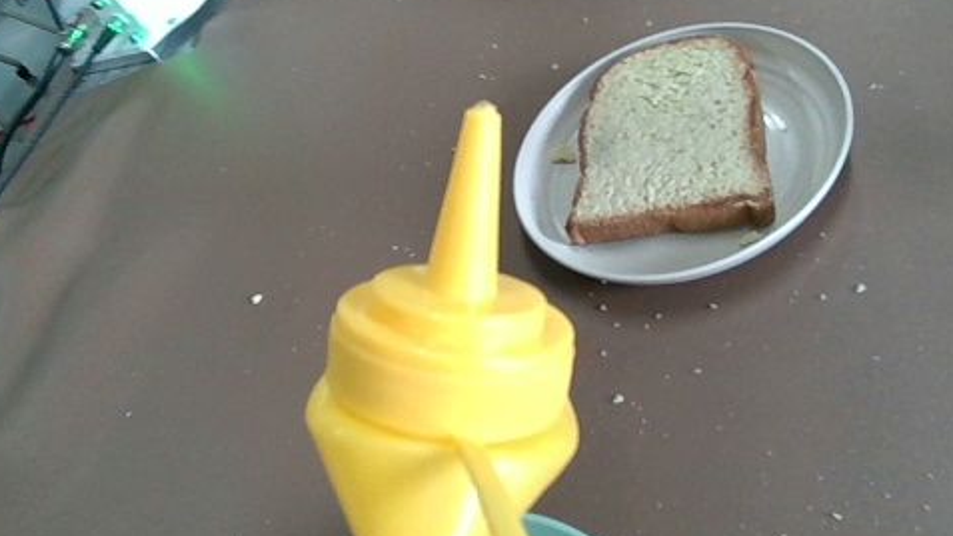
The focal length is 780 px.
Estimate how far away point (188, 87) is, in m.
0.84
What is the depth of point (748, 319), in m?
0.40
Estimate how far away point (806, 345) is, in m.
0.37
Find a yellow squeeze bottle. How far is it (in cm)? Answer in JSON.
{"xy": [440, 419], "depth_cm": 11.3}
